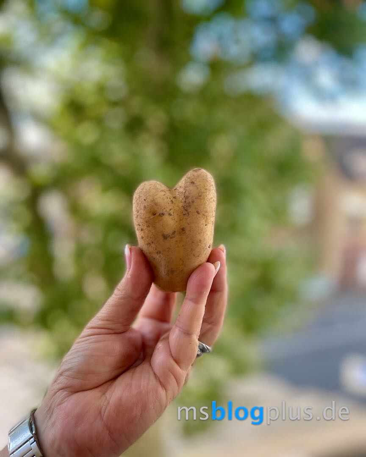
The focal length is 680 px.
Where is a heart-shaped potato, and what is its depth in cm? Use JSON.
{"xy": [176, 227], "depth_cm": 37.6}
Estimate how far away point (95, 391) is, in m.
0.376
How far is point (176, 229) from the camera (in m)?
0.376
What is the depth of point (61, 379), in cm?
38.2
